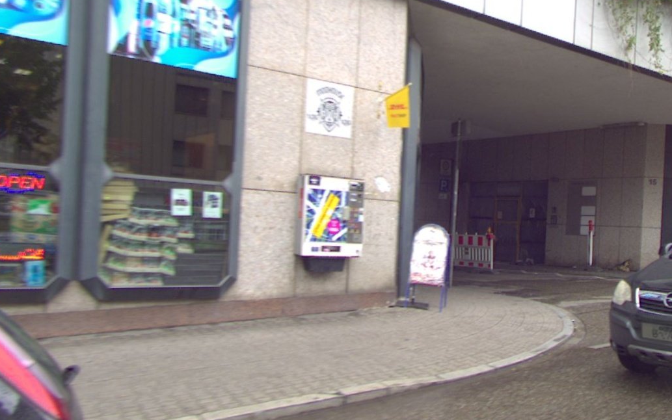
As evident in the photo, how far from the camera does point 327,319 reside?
841 cm

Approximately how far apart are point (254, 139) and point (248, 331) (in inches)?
92.5

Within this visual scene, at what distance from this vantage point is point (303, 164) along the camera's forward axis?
871 cm

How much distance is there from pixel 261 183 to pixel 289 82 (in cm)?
132

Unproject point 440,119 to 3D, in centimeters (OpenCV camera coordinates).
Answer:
(337, -282, 2068)

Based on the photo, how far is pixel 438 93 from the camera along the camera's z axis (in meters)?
16.9

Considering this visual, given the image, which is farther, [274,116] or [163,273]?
[274,116]

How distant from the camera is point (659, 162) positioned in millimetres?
18027

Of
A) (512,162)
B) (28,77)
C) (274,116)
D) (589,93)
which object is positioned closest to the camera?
(28,77)

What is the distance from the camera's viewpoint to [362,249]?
8981mm

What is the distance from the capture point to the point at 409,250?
1001cm

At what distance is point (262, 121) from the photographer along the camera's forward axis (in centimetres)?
841

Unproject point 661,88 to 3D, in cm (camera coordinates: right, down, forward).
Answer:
(759, -274, 1441)

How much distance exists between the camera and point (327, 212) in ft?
28.2

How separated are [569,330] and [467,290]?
3.69m

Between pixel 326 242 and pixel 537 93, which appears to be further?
pixel 537 93

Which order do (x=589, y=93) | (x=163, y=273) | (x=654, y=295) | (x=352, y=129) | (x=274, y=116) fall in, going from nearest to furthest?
(x=654, y=295)
(x=163, y=273)
(x=274, y=116)
(x=352, y=129)
(x=589, y=93)

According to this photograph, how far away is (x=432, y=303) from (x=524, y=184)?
1346 centimetres

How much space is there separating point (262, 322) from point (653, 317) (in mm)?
4585

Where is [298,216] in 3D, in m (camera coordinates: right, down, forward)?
(-0.47, 0.09, 8.66)

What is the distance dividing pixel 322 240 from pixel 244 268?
1057mm

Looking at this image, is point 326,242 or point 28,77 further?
point 326,242

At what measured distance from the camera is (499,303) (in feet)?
34.4
